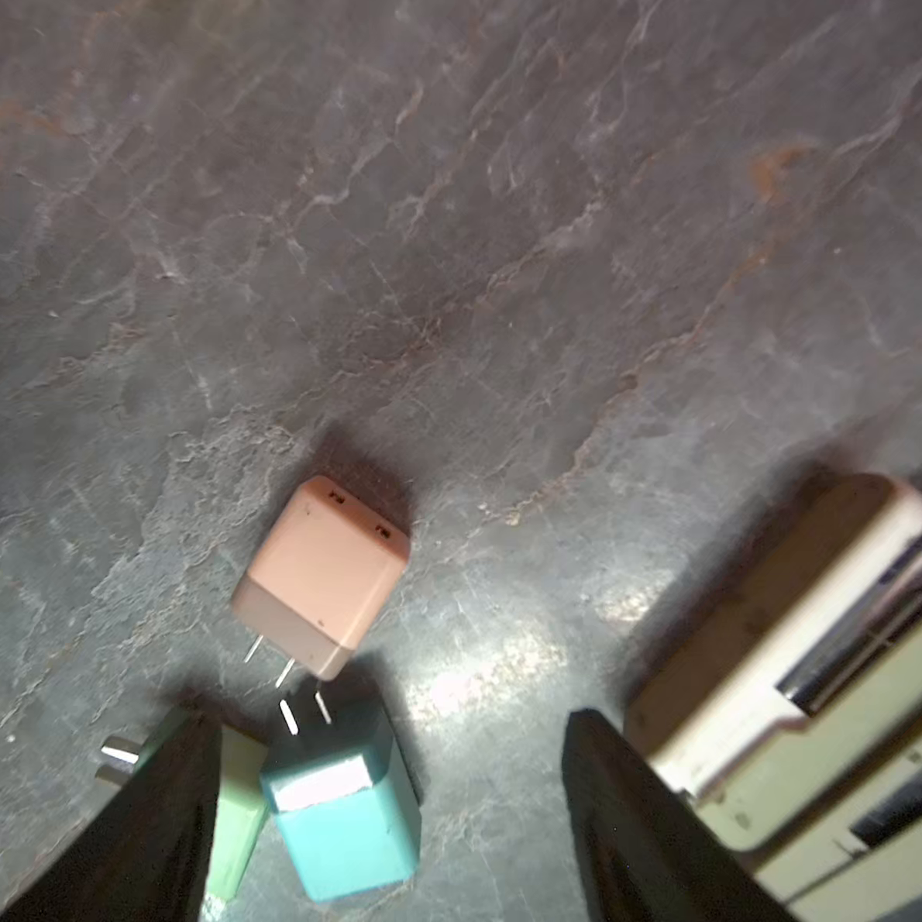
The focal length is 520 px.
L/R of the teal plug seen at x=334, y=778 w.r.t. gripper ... left
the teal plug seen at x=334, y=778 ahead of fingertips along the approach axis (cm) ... 4.0
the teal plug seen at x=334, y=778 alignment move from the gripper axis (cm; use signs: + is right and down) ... (-1.7, 7.1)
